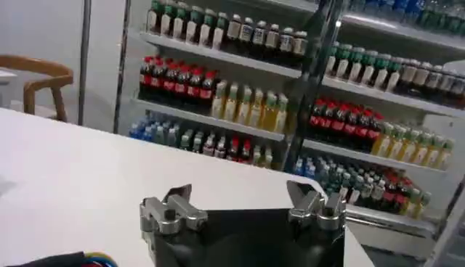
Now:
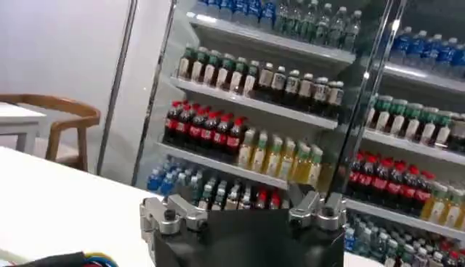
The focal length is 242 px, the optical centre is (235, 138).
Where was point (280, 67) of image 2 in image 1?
[246, 19]
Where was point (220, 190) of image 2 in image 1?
[197, 139]
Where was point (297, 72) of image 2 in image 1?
[263, 23]
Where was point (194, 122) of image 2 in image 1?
[167, 77]
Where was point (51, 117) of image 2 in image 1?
[23, 77]
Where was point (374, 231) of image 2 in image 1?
[332, 167]
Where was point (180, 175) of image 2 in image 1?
[158, 128]
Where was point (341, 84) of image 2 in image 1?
[305, 34]
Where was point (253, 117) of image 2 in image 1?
[224, 69]
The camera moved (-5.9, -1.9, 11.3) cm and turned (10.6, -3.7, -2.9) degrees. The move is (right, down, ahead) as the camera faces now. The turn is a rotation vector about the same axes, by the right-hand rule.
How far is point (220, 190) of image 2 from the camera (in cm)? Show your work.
In image 1: (197, 139)
Lens distortion: small
With the camera's turn undone = (197, 139) rotated by (-10.6, 3.7, 2.9) degrees = (211, 183)
Parallax in x = 211 - 220 = -9 px, too small to triangulate
Estimated depth ~ 128.3 cm
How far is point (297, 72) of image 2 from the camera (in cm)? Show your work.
In image 1: (263, 23)
Lens distortion: small
With the camera's turn undone = (263, 23) rotated by (-10.6, 3.7, 2.9) degrees = (281, 75)
Parallax in x = 281 - 297 = -16 px
Pixels from centre = 281 - 235 = 46 px
Depth = (focal length * move right - pixels from centre * move ahead) / parallax = (242 * (-5.9) - 46 * 11.3) / (-16) = (-1427.8 - 519.8) / (-16) = -1947.6 / (-16) = 121.7 cm
